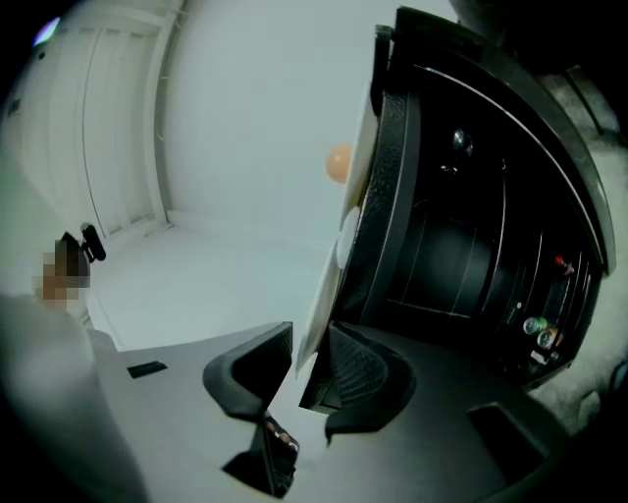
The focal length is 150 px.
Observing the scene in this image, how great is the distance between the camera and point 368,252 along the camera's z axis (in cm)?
10.0

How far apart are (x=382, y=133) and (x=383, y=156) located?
1.05 inches

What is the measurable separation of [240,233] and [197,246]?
1.226 ft

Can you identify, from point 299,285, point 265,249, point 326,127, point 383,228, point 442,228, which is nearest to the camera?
point 383,228

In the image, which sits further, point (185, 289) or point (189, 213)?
point (189, 213)

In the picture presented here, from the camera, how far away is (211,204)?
3.022 ft

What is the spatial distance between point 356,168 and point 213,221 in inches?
47.32

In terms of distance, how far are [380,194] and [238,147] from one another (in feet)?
3.026

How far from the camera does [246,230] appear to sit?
93.4cm

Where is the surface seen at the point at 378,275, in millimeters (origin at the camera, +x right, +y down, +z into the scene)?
(48, 19, 106)

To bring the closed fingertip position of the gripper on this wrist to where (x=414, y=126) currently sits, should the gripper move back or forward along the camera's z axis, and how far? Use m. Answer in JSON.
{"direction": "back", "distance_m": 0.026}

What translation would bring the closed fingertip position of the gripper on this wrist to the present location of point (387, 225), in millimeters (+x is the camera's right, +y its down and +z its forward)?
(55, -70, -14)

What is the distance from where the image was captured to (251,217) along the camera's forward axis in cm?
88.0

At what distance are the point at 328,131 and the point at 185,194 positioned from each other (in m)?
1.181

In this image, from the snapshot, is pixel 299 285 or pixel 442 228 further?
pixel 299 285

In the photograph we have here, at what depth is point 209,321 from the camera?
52.0 cm

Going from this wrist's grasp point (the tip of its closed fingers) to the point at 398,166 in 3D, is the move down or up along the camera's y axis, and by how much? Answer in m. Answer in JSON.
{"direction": "up", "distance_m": 0.111}

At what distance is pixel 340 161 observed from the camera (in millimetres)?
123

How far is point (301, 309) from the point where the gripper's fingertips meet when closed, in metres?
0.596

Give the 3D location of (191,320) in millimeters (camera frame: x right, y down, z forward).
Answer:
(-534, 305, 497)

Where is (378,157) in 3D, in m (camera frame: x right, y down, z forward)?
(0.048, -0.071, 0.097)

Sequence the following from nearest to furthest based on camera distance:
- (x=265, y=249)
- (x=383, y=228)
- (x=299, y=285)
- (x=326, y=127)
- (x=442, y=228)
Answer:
(x=383, y=228)
(x=442, y=228)
(x=326, y=127)
(x=299, y=285)
(x=265, y=249)

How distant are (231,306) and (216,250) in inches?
20.25

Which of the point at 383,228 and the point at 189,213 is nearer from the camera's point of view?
the point at 383,228

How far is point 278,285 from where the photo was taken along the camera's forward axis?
29.90 inches

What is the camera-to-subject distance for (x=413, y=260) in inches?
13.08

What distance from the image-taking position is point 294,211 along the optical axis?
2.587 feet
